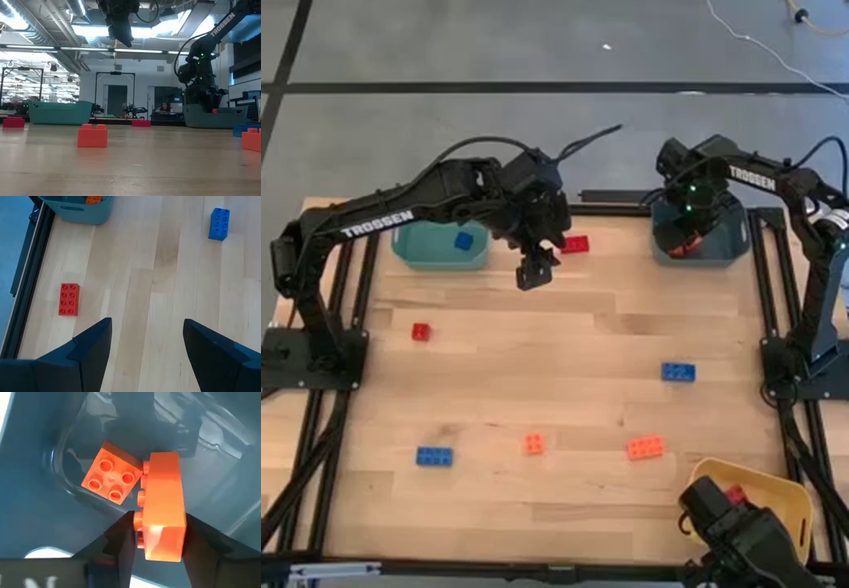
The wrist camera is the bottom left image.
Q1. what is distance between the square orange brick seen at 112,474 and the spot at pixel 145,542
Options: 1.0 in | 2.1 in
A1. 2.1 in

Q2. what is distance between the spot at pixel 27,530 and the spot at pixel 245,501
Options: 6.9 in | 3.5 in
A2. 6.9 in

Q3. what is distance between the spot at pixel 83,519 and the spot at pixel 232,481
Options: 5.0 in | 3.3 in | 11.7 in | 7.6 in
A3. 5.0 in

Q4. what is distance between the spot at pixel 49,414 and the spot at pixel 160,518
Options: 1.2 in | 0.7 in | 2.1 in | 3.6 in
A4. 3.6 in

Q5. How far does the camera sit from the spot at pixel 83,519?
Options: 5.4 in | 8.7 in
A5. 5.4 in

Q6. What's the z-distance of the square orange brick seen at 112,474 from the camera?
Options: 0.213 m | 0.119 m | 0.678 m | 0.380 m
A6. 0.119 m

